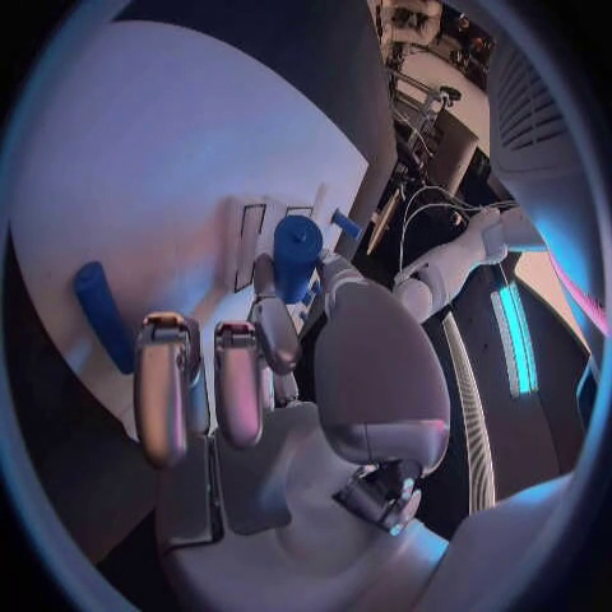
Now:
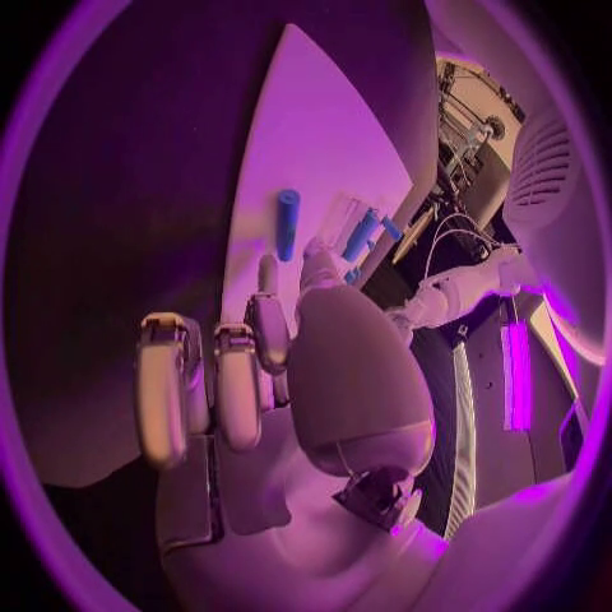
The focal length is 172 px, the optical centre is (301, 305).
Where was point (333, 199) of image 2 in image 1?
[218, 222]
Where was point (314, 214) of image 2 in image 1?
[188, 260]
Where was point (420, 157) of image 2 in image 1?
[371, 127]
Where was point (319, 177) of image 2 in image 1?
[161, 204]
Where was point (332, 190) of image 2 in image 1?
[206, 210]
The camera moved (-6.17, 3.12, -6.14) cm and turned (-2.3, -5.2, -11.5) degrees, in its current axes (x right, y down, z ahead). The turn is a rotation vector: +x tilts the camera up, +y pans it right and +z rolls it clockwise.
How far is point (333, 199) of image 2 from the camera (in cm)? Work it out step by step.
Same point in image 1: (218, 222)
Lens distortion: too large to triangulate
Estimated depth ≈ 15.2 cm
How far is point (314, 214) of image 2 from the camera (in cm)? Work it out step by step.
Same point in image 1: (188, 260)
Lens distortion: too large to triangulate
Estimated depth ≈ 14.9 cm
